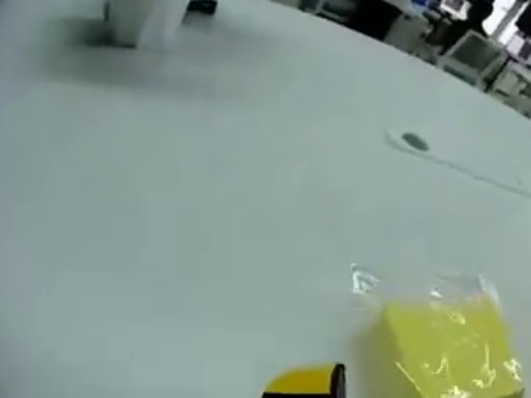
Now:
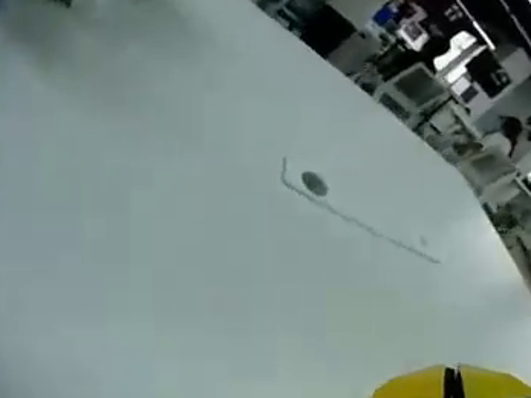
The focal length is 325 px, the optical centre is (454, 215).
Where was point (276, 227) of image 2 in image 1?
[393, 180]
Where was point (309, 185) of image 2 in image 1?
[412, 144]
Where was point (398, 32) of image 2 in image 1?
[440, 7]
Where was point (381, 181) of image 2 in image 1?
[471, 137]
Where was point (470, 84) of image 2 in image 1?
[524, 41]
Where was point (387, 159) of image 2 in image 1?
[471, 119]
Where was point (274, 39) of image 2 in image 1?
[334, 35]
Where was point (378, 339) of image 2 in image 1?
[500, 263]
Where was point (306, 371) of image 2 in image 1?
[445, 291]
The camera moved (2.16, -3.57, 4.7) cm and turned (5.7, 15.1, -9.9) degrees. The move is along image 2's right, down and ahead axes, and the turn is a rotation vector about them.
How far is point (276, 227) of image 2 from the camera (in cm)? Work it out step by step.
Same point in image 1: (393, 180)
Lens distortion: too large to triangulate
Depth ≈ 28.9 cm
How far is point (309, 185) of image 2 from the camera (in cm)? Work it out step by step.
Same point in image 1: (412, 144)
Lens distortion: too large to triangulate
Depth ≈ 38.2 cm
